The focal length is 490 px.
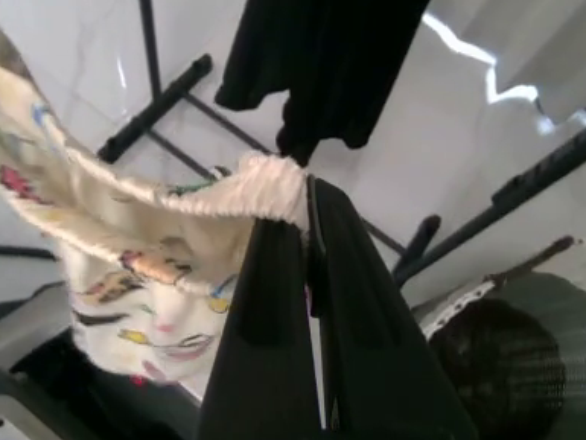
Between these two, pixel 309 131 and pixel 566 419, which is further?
pixel 566 419

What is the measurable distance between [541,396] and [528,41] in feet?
2.83

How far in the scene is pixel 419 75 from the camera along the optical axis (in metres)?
1.40

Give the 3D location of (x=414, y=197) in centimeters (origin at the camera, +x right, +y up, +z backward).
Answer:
(30.2, 5.9, -126.1)

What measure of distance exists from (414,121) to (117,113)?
30.50 inches

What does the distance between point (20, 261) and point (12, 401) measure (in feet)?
2.18

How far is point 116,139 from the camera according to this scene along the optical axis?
1130 millimetres

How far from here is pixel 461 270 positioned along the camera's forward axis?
1225 mm

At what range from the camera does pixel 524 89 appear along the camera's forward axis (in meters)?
1.39

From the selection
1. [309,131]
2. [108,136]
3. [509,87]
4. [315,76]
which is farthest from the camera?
[509,87]

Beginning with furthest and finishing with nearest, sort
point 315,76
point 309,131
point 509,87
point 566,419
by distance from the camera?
point 509,87
point 566,419
point 309,131
point 315,76

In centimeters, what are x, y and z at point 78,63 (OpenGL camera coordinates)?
(-55.3, 40.4, -122.0)

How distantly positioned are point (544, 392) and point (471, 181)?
0.53m

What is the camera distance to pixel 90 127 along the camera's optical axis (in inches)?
45.94

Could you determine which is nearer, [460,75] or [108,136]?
[108,136]

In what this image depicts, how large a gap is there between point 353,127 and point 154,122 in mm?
623

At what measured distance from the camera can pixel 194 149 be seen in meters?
1.20

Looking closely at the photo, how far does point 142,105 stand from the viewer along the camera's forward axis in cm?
121.4

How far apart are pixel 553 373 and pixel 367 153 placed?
637mm

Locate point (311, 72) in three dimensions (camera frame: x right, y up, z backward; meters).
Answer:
(0.021, 0.181, -0.601)

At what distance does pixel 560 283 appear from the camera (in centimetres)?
89.0

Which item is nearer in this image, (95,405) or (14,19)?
(95,405)

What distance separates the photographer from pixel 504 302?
1.01 metres
